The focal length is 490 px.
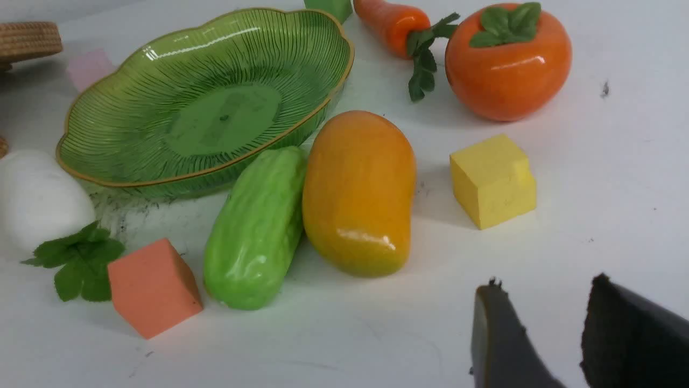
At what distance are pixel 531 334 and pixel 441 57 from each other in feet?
0.870

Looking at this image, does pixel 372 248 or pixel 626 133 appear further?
pixel 626 133

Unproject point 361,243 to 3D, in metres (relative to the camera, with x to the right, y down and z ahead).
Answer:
(0.004, 0.020, 0.242)

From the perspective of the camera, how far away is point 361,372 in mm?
236

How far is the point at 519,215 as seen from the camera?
0.924 feet

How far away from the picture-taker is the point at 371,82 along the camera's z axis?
0.420 meters

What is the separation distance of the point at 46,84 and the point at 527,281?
579mm

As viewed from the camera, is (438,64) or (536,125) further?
(438,64)

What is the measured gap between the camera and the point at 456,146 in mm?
336

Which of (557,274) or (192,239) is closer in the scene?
(557,274)

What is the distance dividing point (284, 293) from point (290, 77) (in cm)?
24.2

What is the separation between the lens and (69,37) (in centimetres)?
67.0

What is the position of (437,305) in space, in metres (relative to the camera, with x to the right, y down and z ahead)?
(0.043, 0.053, 0.253)

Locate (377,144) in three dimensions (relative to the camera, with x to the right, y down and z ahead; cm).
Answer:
(1.3, -3.2, 26.9)

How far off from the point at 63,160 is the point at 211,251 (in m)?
0.185

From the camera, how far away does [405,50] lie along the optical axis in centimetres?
41.6

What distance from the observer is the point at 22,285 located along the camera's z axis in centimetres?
33.4

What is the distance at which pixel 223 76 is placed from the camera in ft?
1.559

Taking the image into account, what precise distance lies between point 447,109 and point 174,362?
252mm

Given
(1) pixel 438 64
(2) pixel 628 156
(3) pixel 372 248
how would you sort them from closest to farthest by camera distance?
1. (3) pixel 372 248
2. (2) pixel 628 156
3. (1) pixel 438 64

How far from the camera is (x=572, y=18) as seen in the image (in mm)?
415

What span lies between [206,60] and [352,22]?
0.153m

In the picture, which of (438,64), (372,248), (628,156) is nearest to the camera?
(372,248)
